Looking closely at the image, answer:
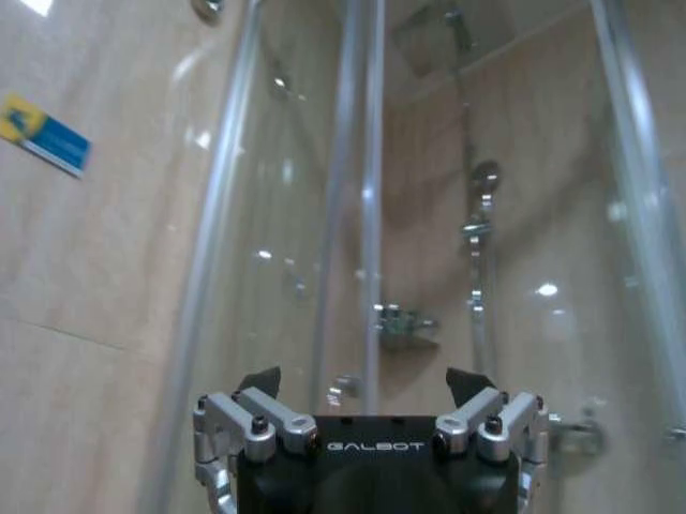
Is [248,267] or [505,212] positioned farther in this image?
[505,212]

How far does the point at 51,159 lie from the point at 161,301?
0.266 metres

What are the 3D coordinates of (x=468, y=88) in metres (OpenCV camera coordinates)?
(0.461, -0.494, 1.311)

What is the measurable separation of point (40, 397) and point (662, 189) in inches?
44.55

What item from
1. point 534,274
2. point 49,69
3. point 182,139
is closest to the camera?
point 49,69

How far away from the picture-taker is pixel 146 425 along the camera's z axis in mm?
664

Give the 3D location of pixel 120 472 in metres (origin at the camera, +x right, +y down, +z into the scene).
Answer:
(-0.403, 0.281, 0.619)

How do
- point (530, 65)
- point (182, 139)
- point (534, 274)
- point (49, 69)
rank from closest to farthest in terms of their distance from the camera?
point (49, 69)
point (182, 139)
point (534, 274)
point (530, 65)

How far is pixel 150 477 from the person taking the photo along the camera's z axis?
653 mm

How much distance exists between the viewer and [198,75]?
89.3 cm

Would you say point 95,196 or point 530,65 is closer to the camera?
point 95,196

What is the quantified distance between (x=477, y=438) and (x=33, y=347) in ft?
2.307

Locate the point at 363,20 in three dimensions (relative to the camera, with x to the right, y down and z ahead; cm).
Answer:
(3.7, -37.7, 72.3)

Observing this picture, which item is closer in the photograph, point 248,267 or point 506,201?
point 248,267

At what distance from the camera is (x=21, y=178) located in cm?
58.9

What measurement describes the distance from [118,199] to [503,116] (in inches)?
49.81

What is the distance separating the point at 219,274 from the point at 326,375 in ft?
1.297

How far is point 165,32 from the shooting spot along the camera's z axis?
839mm

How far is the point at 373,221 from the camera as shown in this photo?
0.569m

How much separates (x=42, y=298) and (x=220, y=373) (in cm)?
31.5

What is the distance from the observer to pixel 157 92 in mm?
797

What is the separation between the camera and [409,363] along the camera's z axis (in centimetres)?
130.7

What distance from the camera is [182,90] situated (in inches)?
33.45
